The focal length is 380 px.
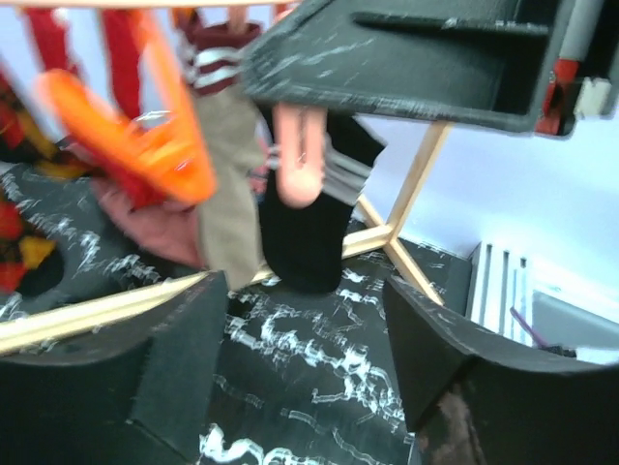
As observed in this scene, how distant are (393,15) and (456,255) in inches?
23.16

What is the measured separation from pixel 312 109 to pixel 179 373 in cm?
8.1

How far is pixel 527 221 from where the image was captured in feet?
1.958

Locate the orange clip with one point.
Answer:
(146,136)

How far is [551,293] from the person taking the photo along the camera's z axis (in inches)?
23.53

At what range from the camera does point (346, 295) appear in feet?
1.756

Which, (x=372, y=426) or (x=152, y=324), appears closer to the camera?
(x=152, y=324)

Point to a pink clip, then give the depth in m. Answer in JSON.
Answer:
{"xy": [295, 156], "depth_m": 0.119}

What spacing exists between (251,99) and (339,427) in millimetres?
404

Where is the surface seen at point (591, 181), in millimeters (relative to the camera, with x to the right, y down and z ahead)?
(392, -76, 522)

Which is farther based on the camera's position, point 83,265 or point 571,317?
point 571,317

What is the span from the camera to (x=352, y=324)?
50.7 centimetres

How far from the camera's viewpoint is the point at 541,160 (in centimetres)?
52.5

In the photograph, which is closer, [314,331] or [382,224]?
[314,331]

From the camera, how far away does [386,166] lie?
62.2 centimetres

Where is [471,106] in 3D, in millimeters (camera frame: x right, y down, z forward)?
(45, -36, 104)

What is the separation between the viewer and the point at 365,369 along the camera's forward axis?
1.534 feet

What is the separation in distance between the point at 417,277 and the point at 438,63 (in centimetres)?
47.7

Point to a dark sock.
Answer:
(302,243)

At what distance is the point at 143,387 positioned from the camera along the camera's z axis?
0.074 metres
